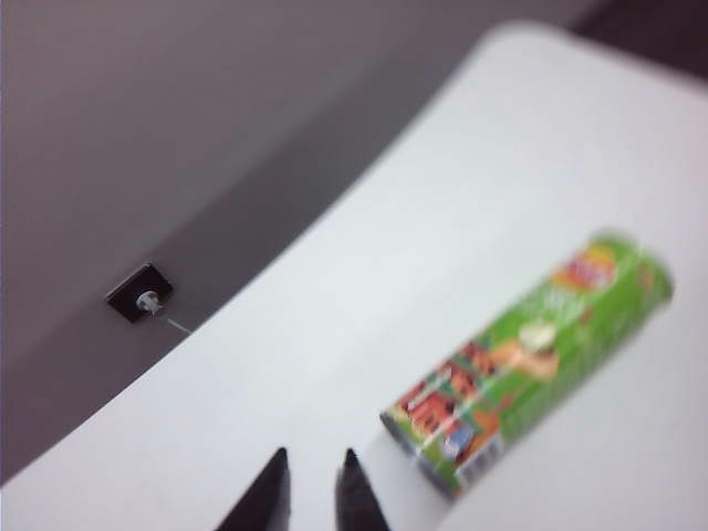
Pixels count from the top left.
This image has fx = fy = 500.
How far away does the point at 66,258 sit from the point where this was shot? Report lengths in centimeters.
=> Close to 69.6 centimeters.
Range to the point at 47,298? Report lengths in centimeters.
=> Estimated at 70.8 centimeters.
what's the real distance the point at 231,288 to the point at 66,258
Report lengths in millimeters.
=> Just about 345 millimeters.
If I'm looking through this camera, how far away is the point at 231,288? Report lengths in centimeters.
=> 100.4 centimeters.
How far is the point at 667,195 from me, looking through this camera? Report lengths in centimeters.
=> 44.3 centimeters or so.
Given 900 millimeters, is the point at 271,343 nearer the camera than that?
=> yep
